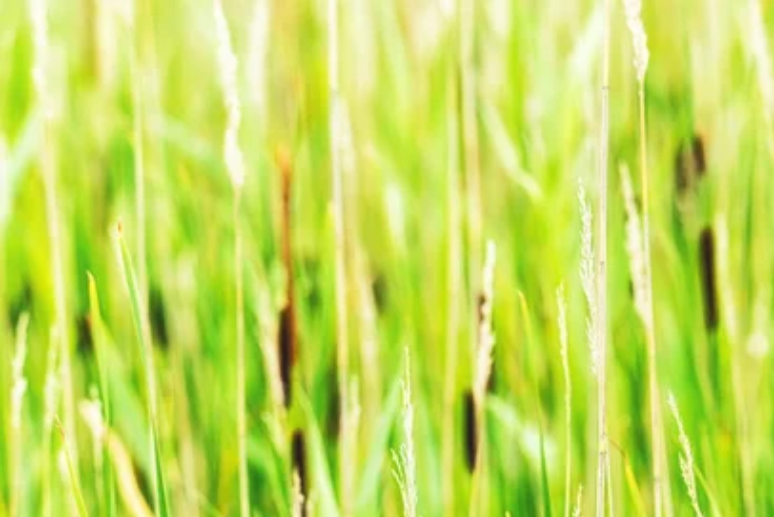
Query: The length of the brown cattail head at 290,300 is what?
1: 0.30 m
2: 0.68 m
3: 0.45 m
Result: 1
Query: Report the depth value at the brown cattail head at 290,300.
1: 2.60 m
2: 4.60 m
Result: 1
